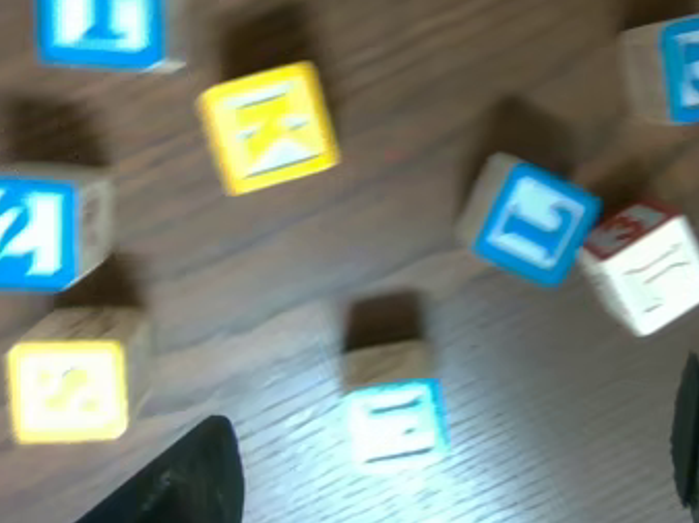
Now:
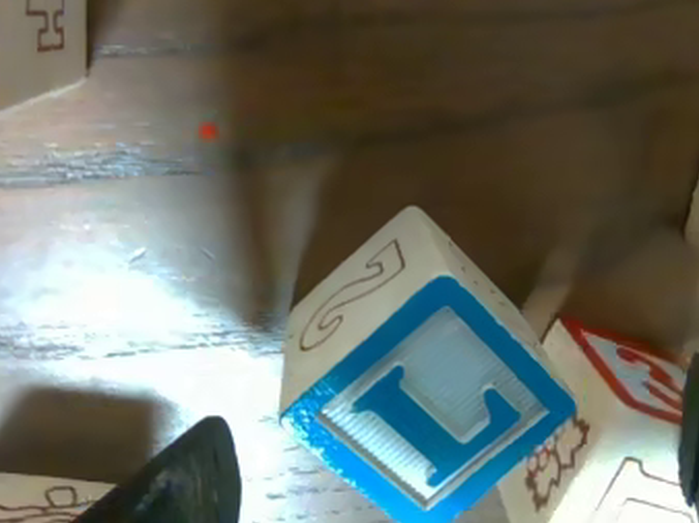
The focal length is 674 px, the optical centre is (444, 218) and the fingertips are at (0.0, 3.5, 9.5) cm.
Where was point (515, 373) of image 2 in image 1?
[565, 195]
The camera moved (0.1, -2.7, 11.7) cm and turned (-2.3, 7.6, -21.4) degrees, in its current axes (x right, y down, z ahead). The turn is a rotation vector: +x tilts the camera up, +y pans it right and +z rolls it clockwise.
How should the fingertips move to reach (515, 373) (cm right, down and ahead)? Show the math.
In image 1: (565, 195)
Lens distortion: small
Without the rotation = (565, 195) rotated by (2.3, -7.6, 21.4) degrees = (481, 198)
Disparity in y = 198 - 373 = -175 px
Pixels from centre = 198 - 218 = -20 px
Depth = (focal length · move down - pixels from centre · move ahead) / disparity = (674 · (-2.7) - (-20) · 11.7) / (-175) = (-1819.8 - (-234)) / (-175) = -1585.8 / (-175) = 9.1 cm
Right of the camera = (x - centre x) · depth / focal length = (515 - 444) · 9.1 / 674 = 1.0 cm
Down from the camera = (y - centre y) · depth / focal length = (373 - 218) · 9.1 / 674 = 2.1 cm
From the fingertips = (right, down, depth) - fingertips = (1.0, 2.1, 9.1) - (0.0, 3.5, 9.5) = (1.0, -1.4, -0.4) cm
Is that point where the fingertips would close? maybe
